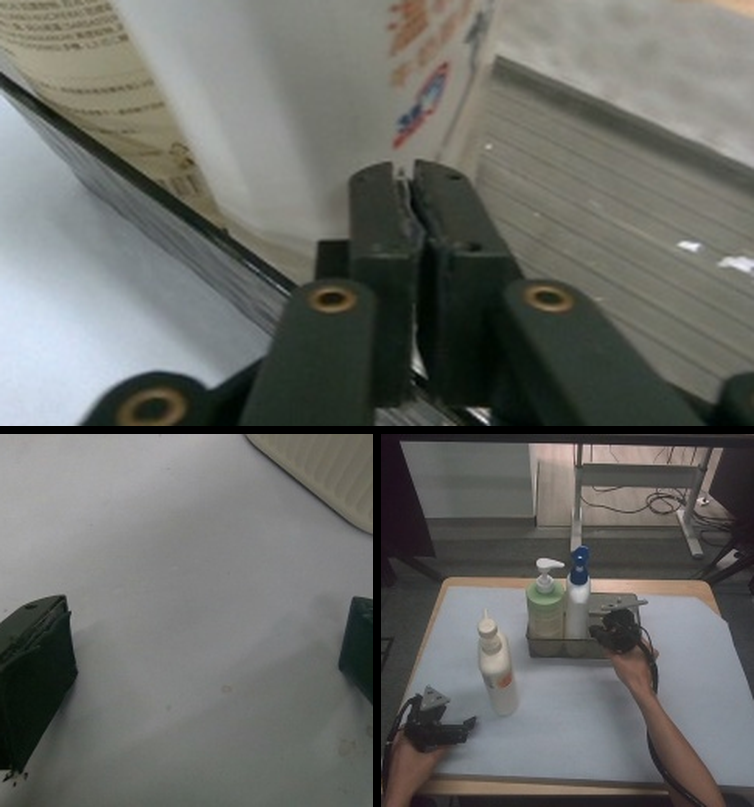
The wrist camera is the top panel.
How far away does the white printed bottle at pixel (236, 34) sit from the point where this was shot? About 7.8cm
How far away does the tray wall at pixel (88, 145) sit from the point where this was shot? About 13.0cm
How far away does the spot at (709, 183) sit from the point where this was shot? About 20.3cm
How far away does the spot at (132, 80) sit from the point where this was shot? About 12.7cm
